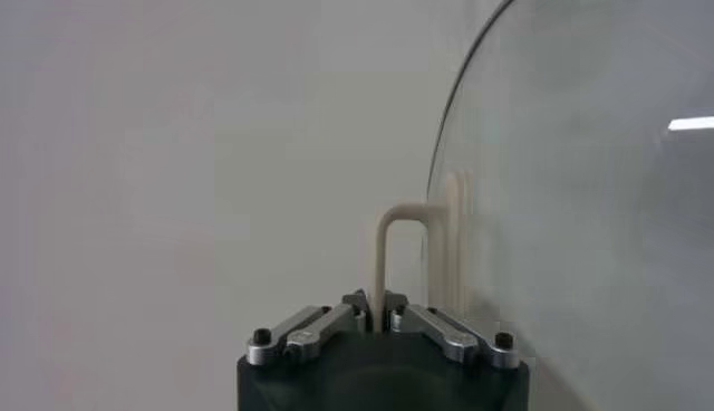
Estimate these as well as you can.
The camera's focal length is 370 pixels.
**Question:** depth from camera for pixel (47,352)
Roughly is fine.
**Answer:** 0.59 m.

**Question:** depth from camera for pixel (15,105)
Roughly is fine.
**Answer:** 0.58 m.

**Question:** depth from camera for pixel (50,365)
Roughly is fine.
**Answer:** 0.60 m.

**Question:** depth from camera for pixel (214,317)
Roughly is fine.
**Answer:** 0.59 m.

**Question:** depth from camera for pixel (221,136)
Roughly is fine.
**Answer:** 0.58 m.

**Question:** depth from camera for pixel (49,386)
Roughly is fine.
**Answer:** 0.60 m.

